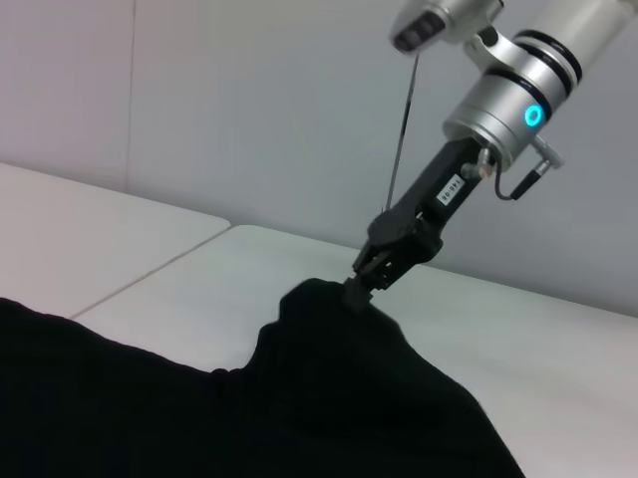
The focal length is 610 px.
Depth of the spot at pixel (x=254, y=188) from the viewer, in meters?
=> 0.795 m.
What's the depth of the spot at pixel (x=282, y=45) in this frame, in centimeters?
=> 72.9 cm or so.
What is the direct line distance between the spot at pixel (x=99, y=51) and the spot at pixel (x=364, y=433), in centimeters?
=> roughly 62.3 cm
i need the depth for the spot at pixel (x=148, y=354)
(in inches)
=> Estimated at 18.1 in.
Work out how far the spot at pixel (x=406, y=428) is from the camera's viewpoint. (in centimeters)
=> 39.9 cm from the camera.
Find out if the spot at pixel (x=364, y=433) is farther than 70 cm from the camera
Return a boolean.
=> false
